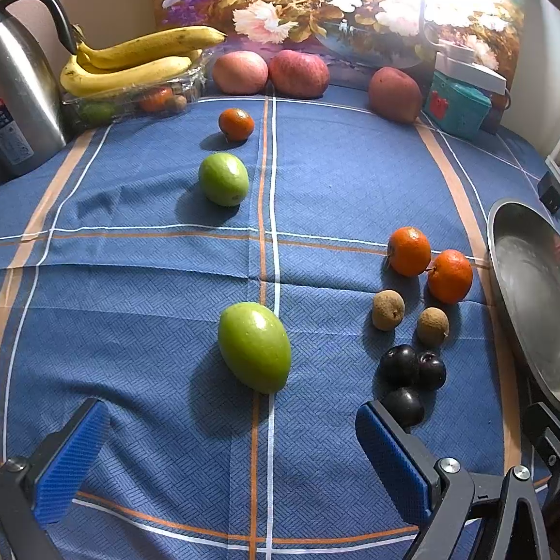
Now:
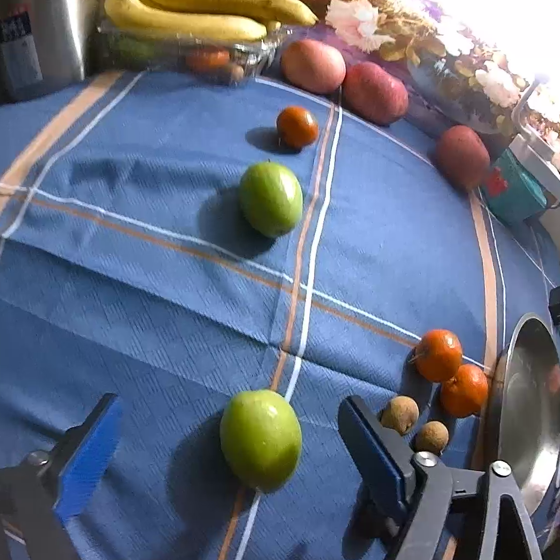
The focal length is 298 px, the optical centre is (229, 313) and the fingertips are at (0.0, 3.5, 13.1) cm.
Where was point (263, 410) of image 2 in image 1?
[247, 317]
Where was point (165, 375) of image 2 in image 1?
[174, 321]
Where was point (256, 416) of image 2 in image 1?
[241, 323]
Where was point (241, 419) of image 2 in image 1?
[231, 330]
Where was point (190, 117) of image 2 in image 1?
[155, 146]
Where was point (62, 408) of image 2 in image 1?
[99, 367]
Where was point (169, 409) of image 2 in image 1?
[181, 346]
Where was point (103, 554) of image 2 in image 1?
[145, 492]
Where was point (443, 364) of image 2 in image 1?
[411, 252]
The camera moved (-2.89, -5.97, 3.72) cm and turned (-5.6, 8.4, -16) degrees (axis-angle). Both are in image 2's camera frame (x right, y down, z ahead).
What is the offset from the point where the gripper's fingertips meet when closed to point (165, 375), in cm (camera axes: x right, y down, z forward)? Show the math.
In image 1: (174, 321)
Lens distortion: small
Corrected for the turn = (174, 321) rotated by (5.6, -8.4, 16) degrees = (131, 269)
Parallax in y = 269 - 375 = -106 px
Pixels from centre = 269 - 313 = -44 px
Depth = (focal length * move down - pixels from centre * move ahead) / parallax = (298 * (-5.97) - (-44) * 3.72) / (-106) = (-1779.06 - (-163.68)) / (-106) = -1615.38 / (-106) = 15.2 cm
Right of the camera = (x - centre x) * depth / focal length = (165 - 229) * 15.2 / 298 = -3.3 cm
Down from the camera = (y - centre y) * depth / focal length = (375 - 313) * 15.2 / 298 = 3.2 cm
From the fingertips = (right, down, depth) - fingertips = (-3.3, 3.2, 15.2) - (0.0, 3.5, 13.1) = (-3.3, -0.3, 2.1) cm
If I closed now, would that point be between the fingertips? no
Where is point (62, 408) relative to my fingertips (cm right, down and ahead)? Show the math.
In image 1: (99, 367)
Lens distortion: too large to triangulate
Depth by eye: about 13.4 cm
Right of the camera: about -8.8 cm
Down from the camera: about 5.0 cm
From the fingertips = (right, down, depth) - fingertips = (-8.8, 5.0, 13.4) - (0.0, 3.5, 13.1) = (-8.8, 1.5, 0.3) cm
If I closed now, would that point be between the fingertips? no
